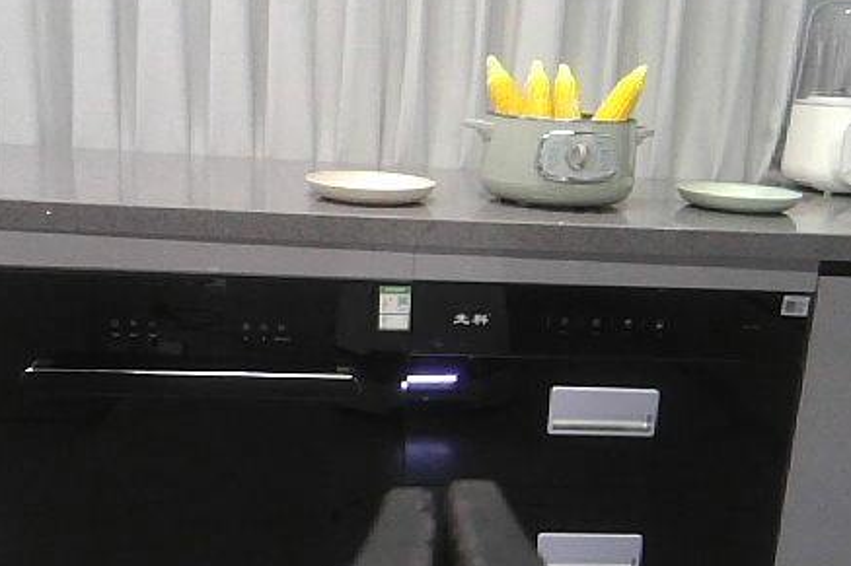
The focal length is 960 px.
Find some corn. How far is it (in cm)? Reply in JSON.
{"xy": [618, 106], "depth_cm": 149.6}
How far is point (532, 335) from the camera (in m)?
1.379
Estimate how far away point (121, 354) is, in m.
1.321
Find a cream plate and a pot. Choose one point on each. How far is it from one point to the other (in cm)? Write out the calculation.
Cream plate: at (729, 197), depth ≈ 150.9 cm
Pot: at (540, 162), depth ≈ 140.6 cm
Offset across the image ≈ 30.7 cm
Depth offset = 150.9 − 140.6 = 10.3 cm
Straight-line distance = √(offset across the image² + depth offset²) = √(30.7² + 10.3²) = 32.4 cm
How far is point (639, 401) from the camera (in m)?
1.424
